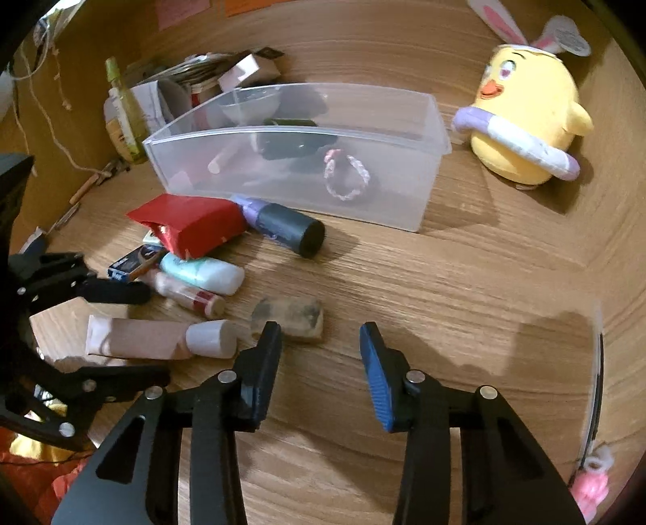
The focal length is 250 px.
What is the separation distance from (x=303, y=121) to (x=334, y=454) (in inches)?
10.50

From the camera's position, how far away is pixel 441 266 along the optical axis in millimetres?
159

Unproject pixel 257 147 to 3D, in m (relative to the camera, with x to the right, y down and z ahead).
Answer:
(-0.044, -0.086, 0.159)

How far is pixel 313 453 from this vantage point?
0.096 meters

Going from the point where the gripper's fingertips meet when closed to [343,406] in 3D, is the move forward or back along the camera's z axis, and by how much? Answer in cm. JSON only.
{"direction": "back", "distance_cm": 1.9}

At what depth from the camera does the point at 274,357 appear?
9.8cm

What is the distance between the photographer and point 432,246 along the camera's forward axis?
0.171m

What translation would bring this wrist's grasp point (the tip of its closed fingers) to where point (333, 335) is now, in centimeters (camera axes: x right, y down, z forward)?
(0.7, 0.2, 0.7)

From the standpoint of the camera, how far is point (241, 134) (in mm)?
152

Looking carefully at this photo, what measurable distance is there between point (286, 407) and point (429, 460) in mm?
85

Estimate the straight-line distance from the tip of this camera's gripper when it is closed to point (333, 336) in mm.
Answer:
10

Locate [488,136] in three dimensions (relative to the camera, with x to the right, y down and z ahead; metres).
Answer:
(0.162, -0.125, 0.172)

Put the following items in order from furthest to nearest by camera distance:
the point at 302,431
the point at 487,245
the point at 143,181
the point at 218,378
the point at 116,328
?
the point at 143,181 → the point at 487,245 → the point at 116,328 → the point at 302,431 → the point at 218,378

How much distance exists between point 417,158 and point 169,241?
0.559ft

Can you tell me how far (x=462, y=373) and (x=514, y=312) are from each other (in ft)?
0.208

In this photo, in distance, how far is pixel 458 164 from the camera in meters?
0.245

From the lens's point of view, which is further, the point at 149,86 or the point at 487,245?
the point at 149,86

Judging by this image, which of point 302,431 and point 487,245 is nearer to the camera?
point 302,431

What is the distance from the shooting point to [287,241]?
15.7 centimetres

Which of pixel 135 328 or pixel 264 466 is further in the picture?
pixel 135 328

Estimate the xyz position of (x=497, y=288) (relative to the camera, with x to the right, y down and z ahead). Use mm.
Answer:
(126, 15, 143)

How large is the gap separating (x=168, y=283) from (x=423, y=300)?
0.549ft

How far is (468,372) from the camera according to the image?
0.113 m

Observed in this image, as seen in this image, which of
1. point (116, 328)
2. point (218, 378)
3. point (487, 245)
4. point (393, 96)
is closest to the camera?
point (218, 378)

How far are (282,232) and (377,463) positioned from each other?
145 mm

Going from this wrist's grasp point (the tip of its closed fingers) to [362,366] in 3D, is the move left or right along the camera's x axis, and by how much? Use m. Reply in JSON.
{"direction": "right", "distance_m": 0.022}

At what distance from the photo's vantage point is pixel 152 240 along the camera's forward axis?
0.574ft
